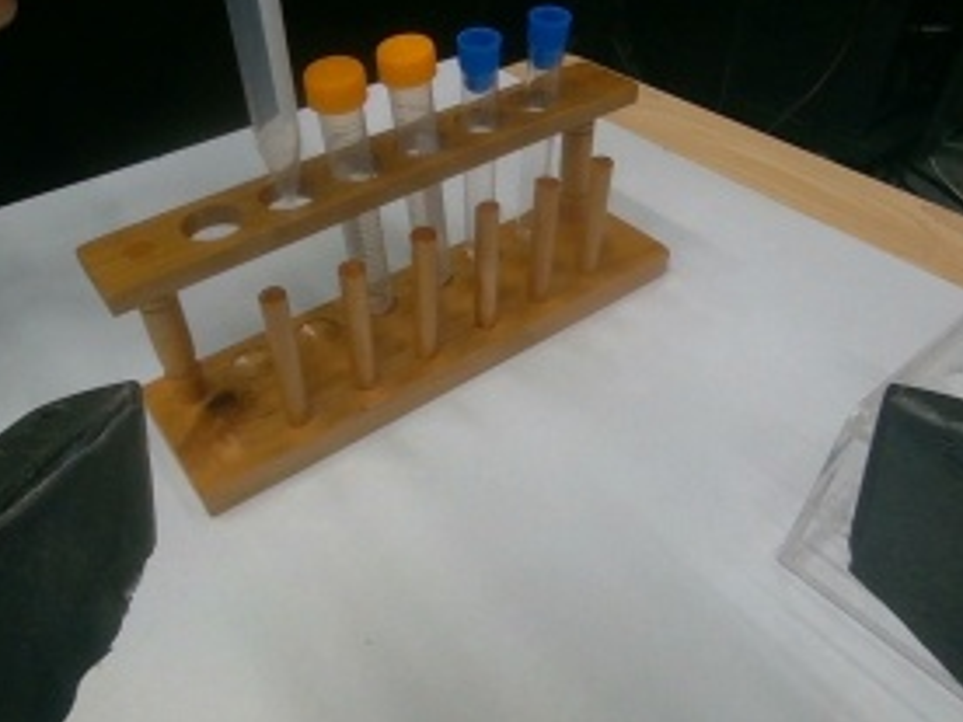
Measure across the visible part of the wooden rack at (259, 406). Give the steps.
Actual size ≈ 19.7 cm
Edge pixels: (162, 373), (613, 168)
Size in the image = √((613 - 162)² + (373 - 168)²) = 495 px
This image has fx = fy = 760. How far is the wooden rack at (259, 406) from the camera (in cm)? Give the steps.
Distance = focal length × actual size / size in the image = 760 × 19.7 / 495 = 30.2 cm
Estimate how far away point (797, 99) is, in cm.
140.7
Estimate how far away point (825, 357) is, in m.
0.323
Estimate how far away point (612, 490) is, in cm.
27.8
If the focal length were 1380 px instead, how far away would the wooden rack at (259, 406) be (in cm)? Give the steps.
Distance = focal length × actual size / size in the image = 1380 × 19.7 / 495 = 54.9 cm
